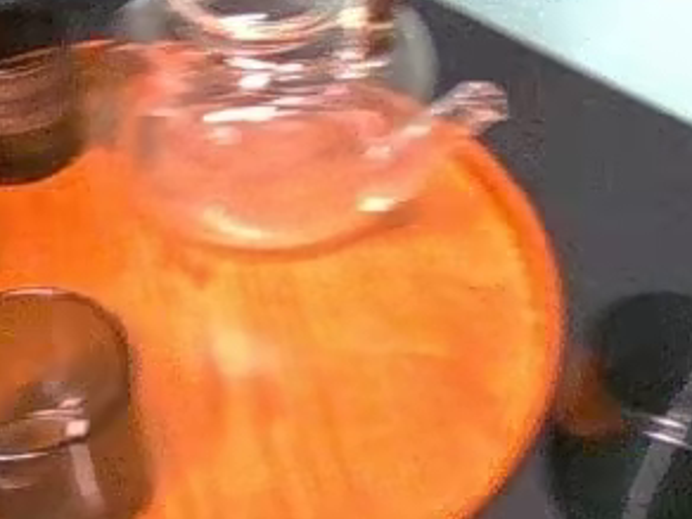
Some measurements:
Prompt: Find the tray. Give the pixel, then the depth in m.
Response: [394, 337], 0.36 metres

